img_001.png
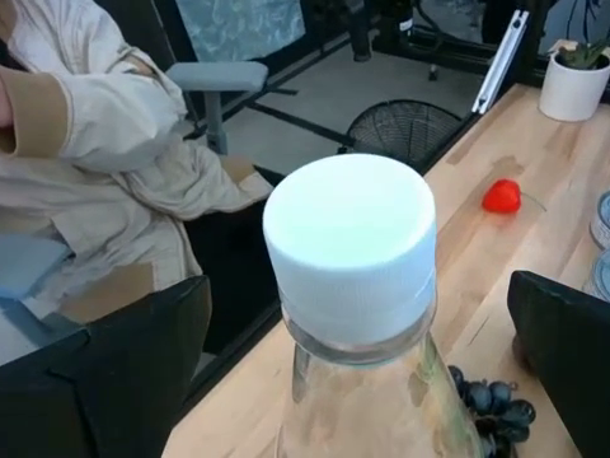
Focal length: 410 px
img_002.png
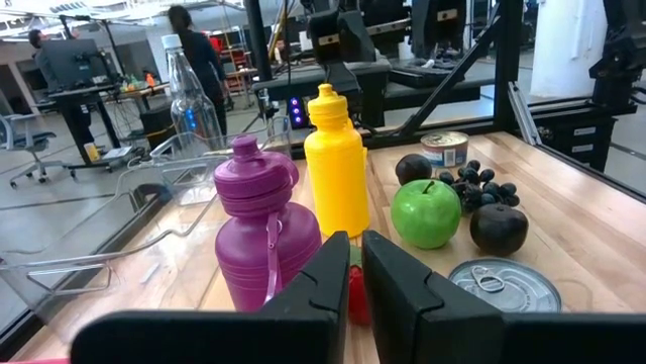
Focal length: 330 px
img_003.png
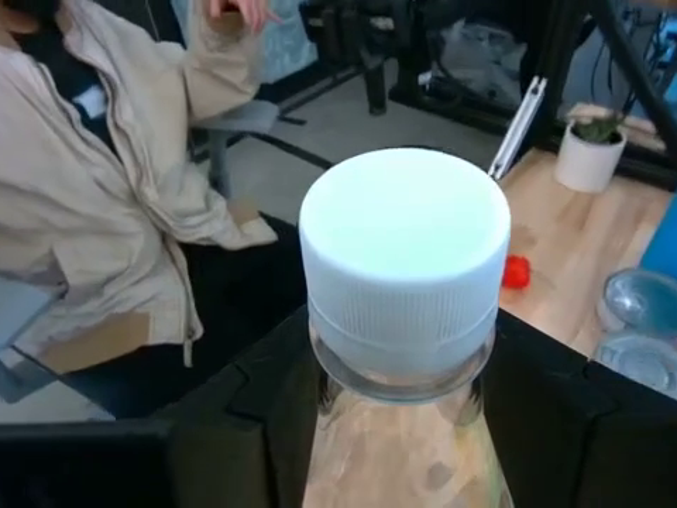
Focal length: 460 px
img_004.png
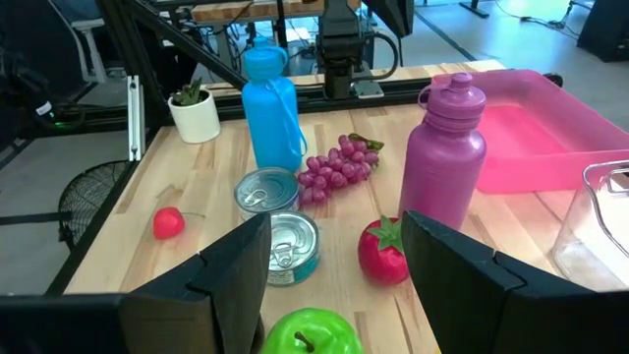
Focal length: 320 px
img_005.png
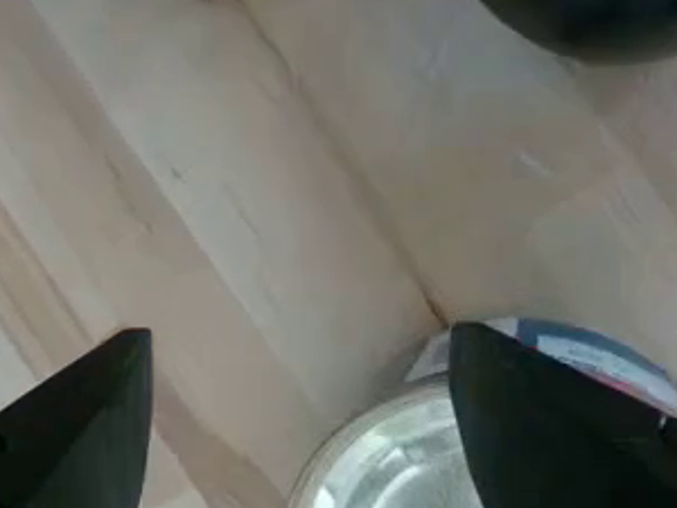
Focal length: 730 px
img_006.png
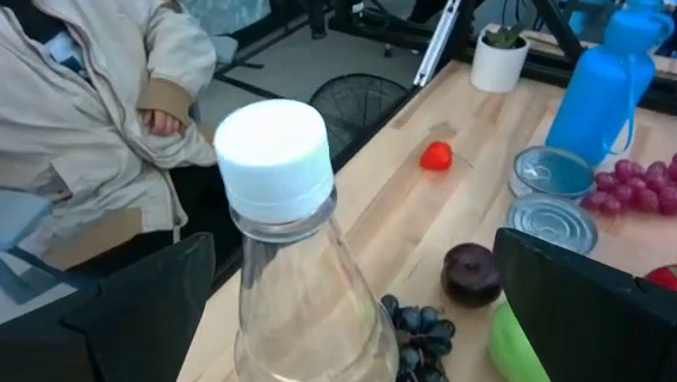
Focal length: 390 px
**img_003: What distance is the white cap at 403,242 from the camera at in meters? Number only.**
0.059

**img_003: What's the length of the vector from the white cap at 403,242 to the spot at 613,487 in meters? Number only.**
0.041

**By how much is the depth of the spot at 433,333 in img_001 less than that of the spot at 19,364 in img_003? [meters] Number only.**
0.467

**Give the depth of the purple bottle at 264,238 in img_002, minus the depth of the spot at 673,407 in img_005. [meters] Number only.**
0.048

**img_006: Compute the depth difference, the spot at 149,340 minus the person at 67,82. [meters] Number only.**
-0.557

